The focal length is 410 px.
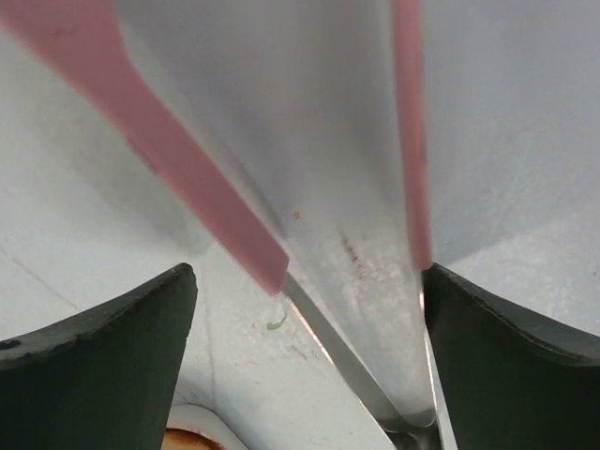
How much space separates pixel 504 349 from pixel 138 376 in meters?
0.09

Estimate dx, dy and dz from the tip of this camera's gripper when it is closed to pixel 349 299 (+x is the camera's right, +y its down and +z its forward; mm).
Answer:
(17, 12, 12)

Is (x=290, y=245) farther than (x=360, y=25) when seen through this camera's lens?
Yes

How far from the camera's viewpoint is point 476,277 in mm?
150

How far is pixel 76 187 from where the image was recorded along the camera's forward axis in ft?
0.49

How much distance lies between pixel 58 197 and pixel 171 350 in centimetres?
7.7

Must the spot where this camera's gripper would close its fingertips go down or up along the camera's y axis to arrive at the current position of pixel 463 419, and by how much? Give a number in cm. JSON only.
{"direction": "down", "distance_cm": 3.5}

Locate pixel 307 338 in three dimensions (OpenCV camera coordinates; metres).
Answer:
(0.003, 0.049, 0.172)

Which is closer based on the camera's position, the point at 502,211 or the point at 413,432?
the point at 502,211

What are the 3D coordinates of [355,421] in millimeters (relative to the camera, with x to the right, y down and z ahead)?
(27, 94, 192)

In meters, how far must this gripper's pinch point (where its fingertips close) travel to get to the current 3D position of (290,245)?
0.01

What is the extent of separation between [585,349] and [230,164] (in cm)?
11.2

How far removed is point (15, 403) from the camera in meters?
0.06

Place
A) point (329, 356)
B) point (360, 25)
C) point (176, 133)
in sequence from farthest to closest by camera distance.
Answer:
point (329, 356) > point (176, 133) > point (360, 25)

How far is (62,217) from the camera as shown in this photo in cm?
15.8

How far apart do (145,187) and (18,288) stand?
0.08m

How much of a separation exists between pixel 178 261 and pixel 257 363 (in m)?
0.06

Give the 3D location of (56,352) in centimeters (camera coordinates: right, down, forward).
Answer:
(-4.5, 2.4, 7.5)

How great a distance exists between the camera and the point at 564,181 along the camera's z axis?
0.13 metres

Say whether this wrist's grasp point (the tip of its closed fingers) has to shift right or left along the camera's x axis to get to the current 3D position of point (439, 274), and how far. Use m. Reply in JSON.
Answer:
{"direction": "right", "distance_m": 0.044}

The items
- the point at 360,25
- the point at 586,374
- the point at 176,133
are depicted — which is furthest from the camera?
the point at 176,133

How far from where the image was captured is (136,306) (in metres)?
0.10

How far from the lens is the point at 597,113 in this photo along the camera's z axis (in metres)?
0.12

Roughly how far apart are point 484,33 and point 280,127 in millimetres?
66

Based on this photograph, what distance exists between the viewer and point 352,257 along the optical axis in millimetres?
152

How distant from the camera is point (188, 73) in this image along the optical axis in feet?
0.42

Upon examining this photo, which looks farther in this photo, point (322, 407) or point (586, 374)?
point (322, 407)
